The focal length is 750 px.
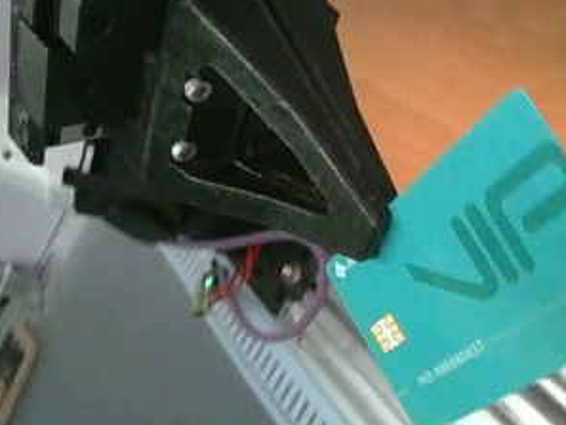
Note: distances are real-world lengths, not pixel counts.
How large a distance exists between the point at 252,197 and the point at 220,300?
1.283 feet

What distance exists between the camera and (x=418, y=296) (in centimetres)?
17.4

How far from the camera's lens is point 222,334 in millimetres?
586

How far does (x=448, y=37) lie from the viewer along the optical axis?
0.489m

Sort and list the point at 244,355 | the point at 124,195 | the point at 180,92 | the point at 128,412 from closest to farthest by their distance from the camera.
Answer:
the point at 180,92
the point at 124,195
the point at 244,355
the point at 128,412

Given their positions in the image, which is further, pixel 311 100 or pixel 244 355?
pixel 244 355

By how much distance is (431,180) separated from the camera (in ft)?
0.533

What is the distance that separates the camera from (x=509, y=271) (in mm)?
152

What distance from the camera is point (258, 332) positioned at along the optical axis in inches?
21.37

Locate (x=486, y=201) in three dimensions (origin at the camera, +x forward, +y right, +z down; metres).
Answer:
(0.153, 0.043, -0.002)

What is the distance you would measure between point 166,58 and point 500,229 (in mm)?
96

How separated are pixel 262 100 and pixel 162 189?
0.048m

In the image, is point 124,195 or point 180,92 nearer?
point 180,92

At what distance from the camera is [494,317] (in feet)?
0.519

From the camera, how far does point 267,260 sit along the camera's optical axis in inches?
21.77

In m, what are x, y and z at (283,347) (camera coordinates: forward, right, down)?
(0.525, 0.001, 0.094)

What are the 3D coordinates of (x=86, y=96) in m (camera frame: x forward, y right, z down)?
(0.205, -0.051, -0.031)

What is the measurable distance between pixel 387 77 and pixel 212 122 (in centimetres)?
33.9

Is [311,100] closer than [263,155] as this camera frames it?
Yes

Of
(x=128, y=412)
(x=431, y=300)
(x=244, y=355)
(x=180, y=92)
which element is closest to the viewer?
(x=431, y=300)

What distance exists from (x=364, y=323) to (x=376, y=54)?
1.250 ft

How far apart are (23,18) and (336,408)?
13.52 inches

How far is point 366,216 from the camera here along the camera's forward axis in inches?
6.96
